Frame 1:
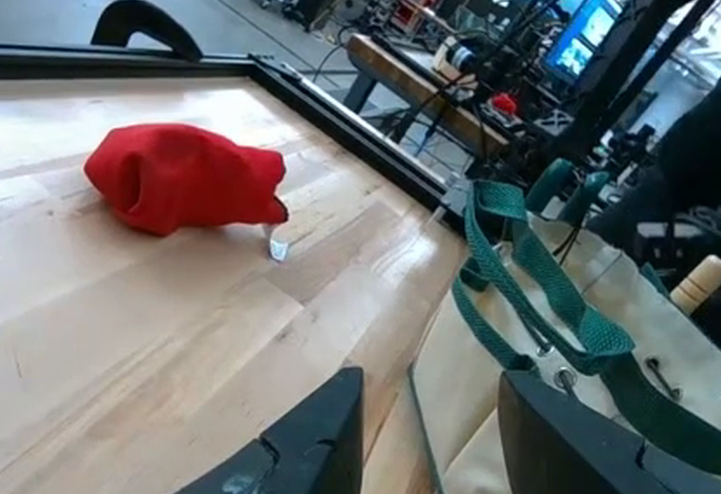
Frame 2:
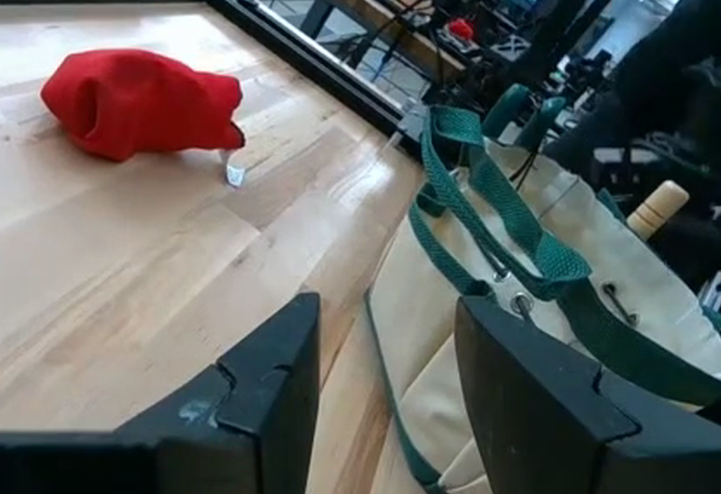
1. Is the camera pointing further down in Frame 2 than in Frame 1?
Yes.
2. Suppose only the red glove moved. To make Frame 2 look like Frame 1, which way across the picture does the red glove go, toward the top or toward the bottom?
Toward the bottom.
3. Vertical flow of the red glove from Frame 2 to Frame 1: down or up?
Down.
